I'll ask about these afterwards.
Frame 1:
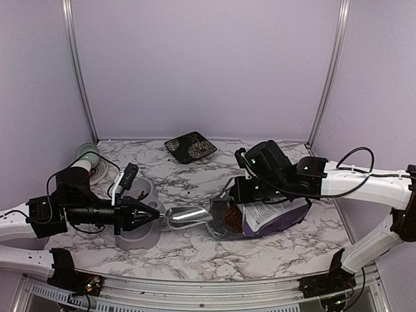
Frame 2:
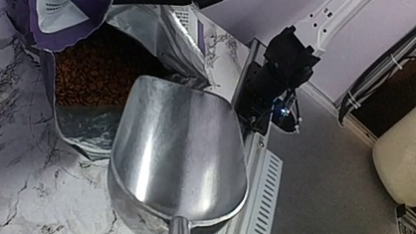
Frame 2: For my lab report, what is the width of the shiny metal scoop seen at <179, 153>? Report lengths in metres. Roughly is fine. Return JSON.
{"answer_m": 0.06}

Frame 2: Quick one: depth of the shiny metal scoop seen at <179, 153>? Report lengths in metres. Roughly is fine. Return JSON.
{"answer_m": 0.14}

